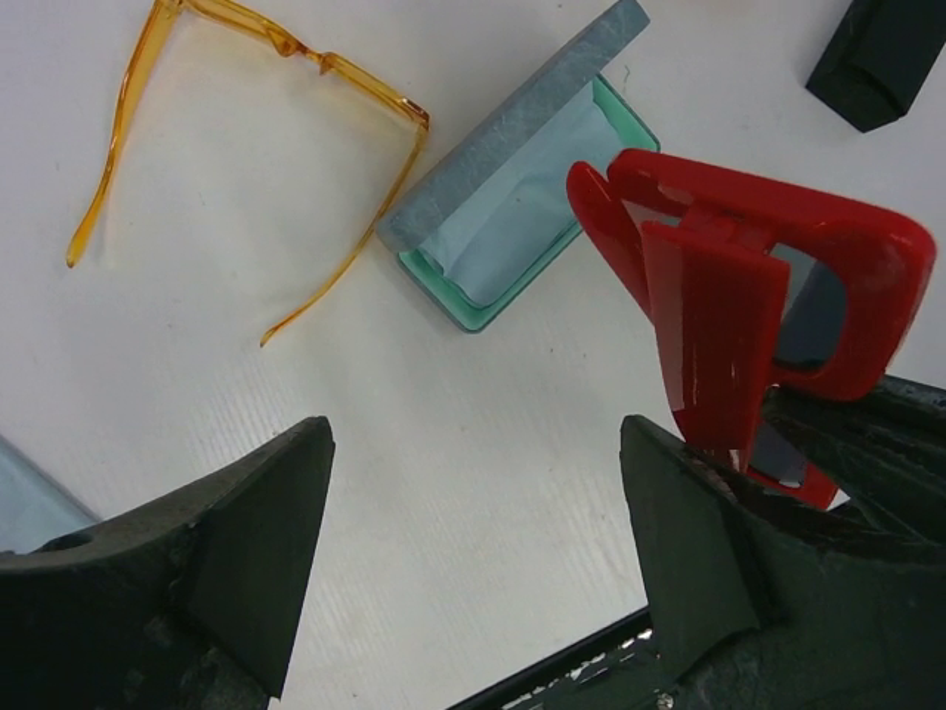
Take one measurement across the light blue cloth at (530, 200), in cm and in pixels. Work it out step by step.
True size ≈ 13.5 cm
Edge pixels: (450, 281), (608, 123)
Size in the image = sqrt((608 - 450)^2 + (281 - 123)^2) = 223 px
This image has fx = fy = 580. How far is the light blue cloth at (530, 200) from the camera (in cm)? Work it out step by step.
Distance = focal length * true size / size in the image = 580 * 13.5 / 223 = 35.1 cm
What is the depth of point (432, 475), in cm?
33.5
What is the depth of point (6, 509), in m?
0.30
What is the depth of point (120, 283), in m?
0.31
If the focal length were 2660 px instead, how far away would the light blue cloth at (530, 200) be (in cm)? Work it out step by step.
Distance = focal length * true size / size in the image = 2660 * 13.5 / 223 = 161.0 cm
